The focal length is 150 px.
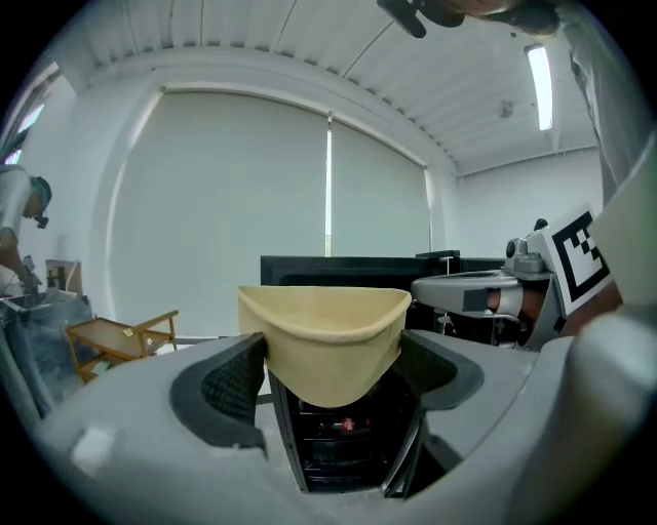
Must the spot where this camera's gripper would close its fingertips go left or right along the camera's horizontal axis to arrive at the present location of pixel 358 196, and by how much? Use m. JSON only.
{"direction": "right", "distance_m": 0.266}

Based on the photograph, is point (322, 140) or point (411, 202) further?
point (411, 202)

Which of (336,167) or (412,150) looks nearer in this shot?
(336,167)

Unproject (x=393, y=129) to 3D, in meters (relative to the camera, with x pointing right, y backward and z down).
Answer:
(0.761, -1.471, -1.589)

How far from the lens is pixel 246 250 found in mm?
1006

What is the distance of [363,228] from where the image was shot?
147.8 cm

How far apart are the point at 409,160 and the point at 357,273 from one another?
2.411 metres

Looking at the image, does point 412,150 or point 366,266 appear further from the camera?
point 412,150

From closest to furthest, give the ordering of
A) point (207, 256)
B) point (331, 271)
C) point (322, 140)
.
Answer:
point (331, 271)
point (207, 256)
point (322, 140)

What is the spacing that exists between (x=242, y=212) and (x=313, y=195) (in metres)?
0.574

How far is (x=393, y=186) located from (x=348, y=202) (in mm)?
753

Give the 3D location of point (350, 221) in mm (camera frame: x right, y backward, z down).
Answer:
(182, -1403, -355)

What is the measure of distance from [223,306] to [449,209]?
118.99 inches

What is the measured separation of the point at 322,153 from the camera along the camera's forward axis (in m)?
1.250

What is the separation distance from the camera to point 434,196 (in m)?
1.996

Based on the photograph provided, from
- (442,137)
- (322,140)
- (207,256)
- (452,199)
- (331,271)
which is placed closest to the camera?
(331,271)

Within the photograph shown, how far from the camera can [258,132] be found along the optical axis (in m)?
0.976

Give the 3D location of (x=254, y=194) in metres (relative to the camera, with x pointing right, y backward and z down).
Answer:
(-0.558, -1.010, -0.481)

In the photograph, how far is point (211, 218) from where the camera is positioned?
0.885 meters

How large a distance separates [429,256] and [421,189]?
227.9 cm

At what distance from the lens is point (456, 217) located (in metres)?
2.134

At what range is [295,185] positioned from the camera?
1148 millimetres

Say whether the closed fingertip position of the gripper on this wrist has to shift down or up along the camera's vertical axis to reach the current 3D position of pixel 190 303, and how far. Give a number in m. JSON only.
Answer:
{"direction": "down", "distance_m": 0.240}

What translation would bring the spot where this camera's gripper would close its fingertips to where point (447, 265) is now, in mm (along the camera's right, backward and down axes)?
(224, -158, -44)

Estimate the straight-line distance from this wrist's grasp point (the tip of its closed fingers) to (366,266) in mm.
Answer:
179

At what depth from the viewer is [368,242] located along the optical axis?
1.504 m

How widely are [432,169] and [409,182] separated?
647 mm
